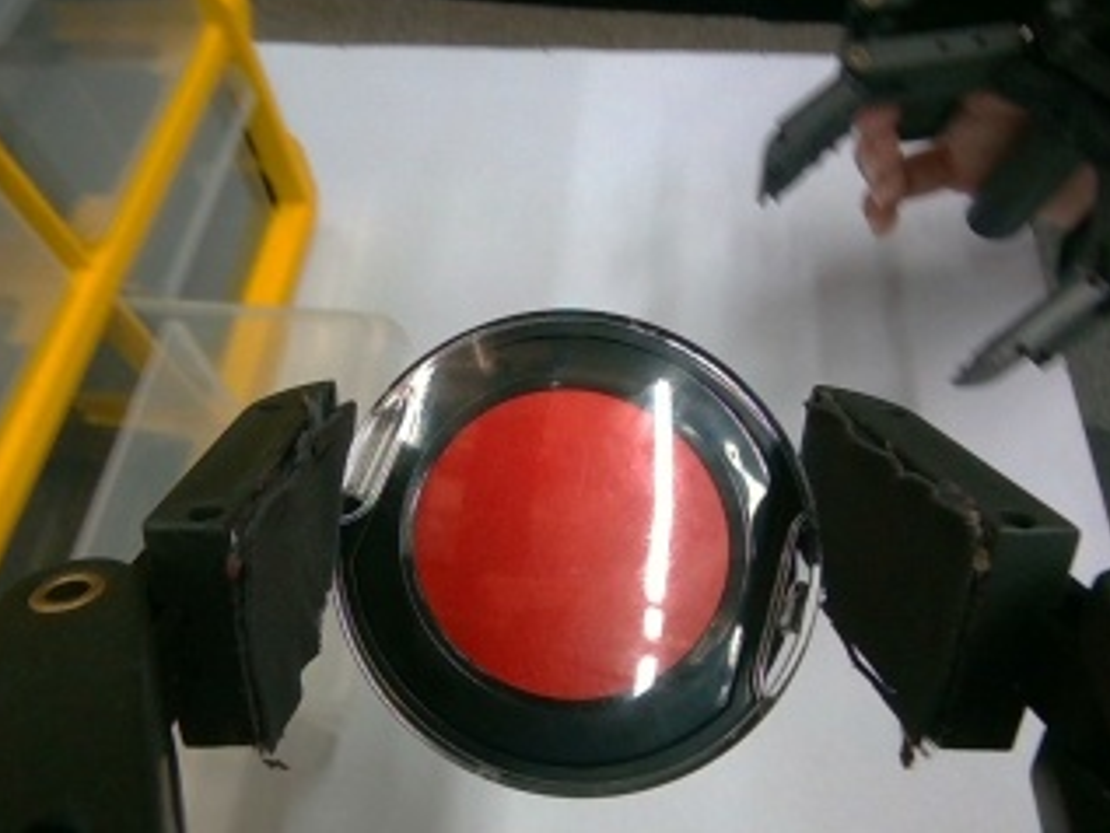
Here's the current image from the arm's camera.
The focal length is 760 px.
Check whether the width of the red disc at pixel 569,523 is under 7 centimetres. Yes
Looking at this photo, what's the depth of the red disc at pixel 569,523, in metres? 0.082 metres
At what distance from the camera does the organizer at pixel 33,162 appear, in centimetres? 21.0 centimetres
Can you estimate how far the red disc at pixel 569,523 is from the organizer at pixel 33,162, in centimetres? 20.5 centimetres
